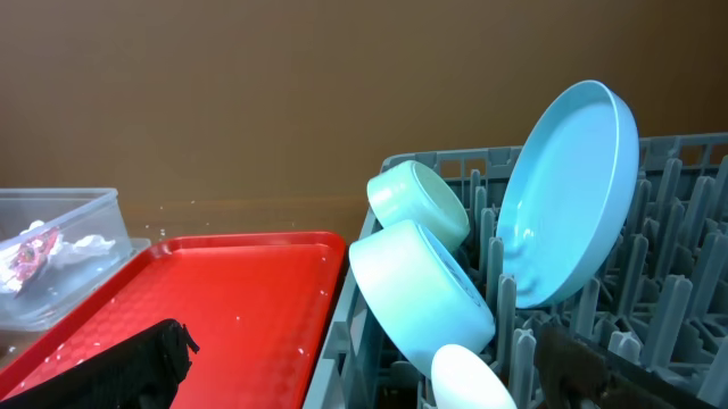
Q1. Report the depth value at the surface at (716, 195).
A1. 401 millimetres.

Q2. Given the surface at (487, 175) and the surface at (279, 217), return the one closer to the camera.
A2. The surface at (487, 175).

Q3. depth of the surface at (714, 219)
A3. 398 millimetres.

Q4. The surface at (334, 17) and the surface at (617, 147): distance?
A4. 449 millimetres.

Q5. How far from the camera would you say the surface at (617, 147) is?
A5. 217 millimetres.

Q6. Work out how far the surface at (334, 17) is from the camera's viewpoint.
A6. 544 millimetres.

Q7. What's the camera depth reading for the surface at (337, 132)?
A7. 619 millimetres.

